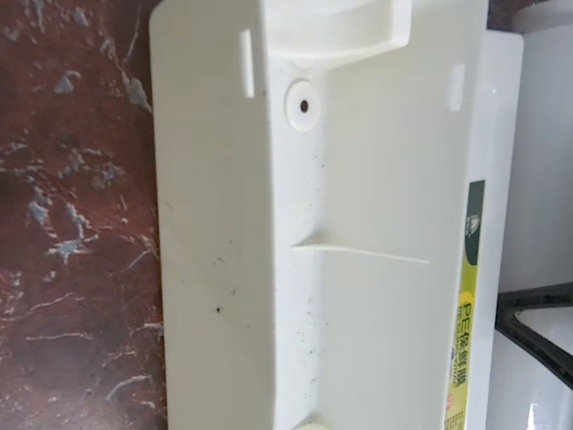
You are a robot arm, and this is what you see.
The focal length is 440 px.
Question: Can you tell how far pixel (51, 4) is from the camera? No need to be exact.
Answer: 13 centimetres

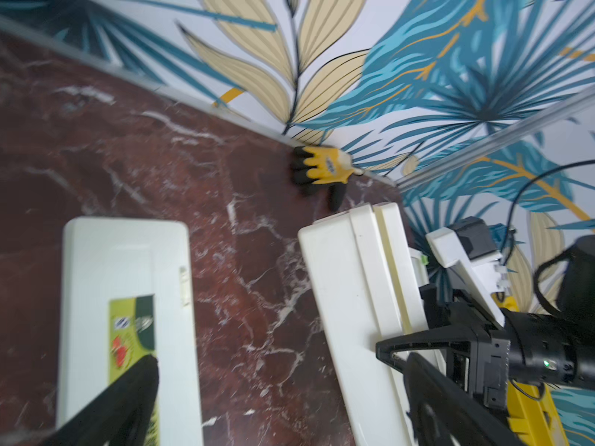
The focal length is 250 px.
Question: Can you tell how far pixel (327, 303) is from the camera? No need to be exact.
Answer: 26 centimetres

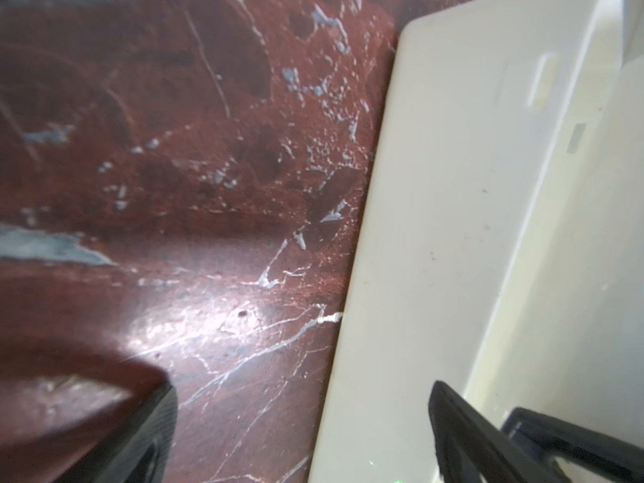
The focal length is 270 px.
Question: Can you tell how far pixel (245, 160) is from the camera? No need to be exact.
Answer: 9 centimetres

